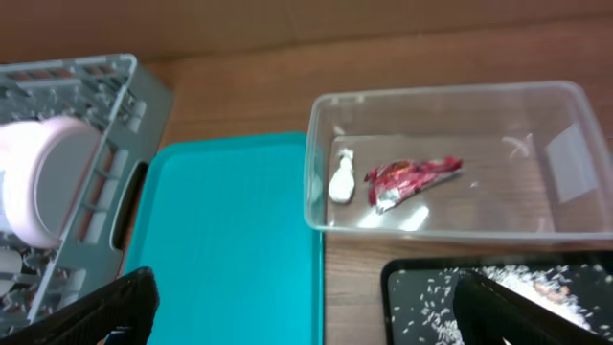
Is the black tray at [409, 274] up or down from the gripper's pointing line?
It's down in the gripper's frame.

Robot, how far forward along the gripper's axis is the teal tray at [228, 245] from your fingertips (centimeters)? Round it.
30 cm ahead.

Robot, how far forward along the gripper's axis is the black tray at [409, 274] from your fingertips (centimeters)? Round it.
24 cm ahead.

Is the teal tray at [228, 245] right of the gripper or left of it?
Going by the photo, left.

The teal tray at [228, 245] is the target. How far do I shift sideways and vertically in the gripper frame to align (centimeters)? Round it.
Shift 11 cm to the left and 22 cm down.

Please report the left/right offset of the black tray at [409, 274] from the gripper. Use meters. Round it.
That's 0.13 m to the right.

